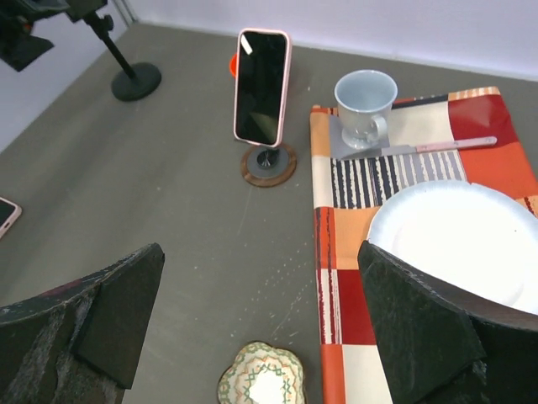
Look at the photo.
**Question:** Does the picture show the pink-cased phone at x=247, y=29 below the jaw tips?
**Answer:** No

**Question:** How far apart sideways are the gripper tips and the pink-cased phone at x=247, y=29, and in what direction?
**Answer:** Left 23mm

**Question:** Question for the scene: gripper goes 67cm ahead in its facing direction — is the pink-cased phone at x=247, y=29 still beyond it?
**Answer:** No

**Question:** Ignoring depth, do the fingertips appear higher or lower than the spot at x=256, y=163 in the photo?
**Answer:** Lower

